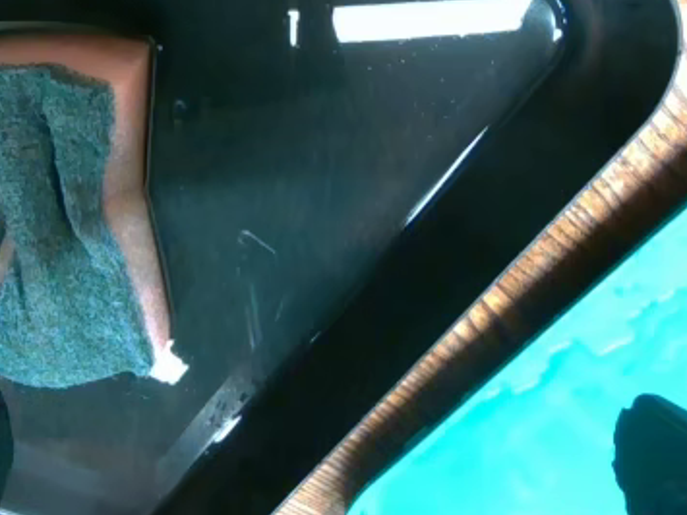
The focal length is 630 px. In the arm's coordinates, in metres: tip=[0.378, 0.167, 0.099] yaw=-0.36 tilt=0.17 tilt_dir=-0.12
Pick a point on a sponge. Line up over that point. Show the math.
Sponge: at (62, 227)
Going straight down, the gripper lands at: (258, 173)
Gap right in the image ≈ -0.051 m
Gap up in the image ≈ -0.002 m
Image right, in the arm's axes = (cos(yaw), sin(yaw)) = (cos(-0.36), sin(-0.36)) = (0.936, -0.352)
Image up, in the arm's axes = (-sin(yaw), cos(yaw)) = (0.352, 0.936)
Move = gap right × image right + gap up × image up = -0.051 × (0.936, -0.352) + (-0.002) × (0.352, 0.936) = (-0.048, 0.016) m
Target = tip + move = (0.378, 0.167) + (-0.048, 0.016) = (0.330, 0.183) m
Length of the move = √((-0.048)² + 0.016²) = 0.051 m
Already lined up (within 0.02 m)? 0.051 ≥ 0.02, so no
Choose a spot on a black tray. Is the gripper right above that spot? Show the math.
Black tray: at (333, 140)
Going straight down, the gripper lands at: (258, 173)
Gap right in the image ≈ 0.022 m
Gap up in the image ≈ 0.008 m
Image right, in the arm's axes = (cos(yaw), sin(yaw)) = (cos(-0.36), sin(-0.36)) = (0.936, -0.352)
Image up, in the arm's axes = (-sin(yaw), cos(yaw)) = (0.352, 0.936)
Move = gap right × image right + gap up × image up = 0.022 × (0.936, -0.352) + 0.008 × (0.352, 0.936) = (0.023, 0.000) m
Target = tip + move = (0.378, 0.167) + (0.023, 0.000) = (0.401, 0.167) m
Length of the move = √(0.023² + 0.000²) = 0.023 m
Lined up (within 0.02 m)? 0.023 ≥ 0.02, so no
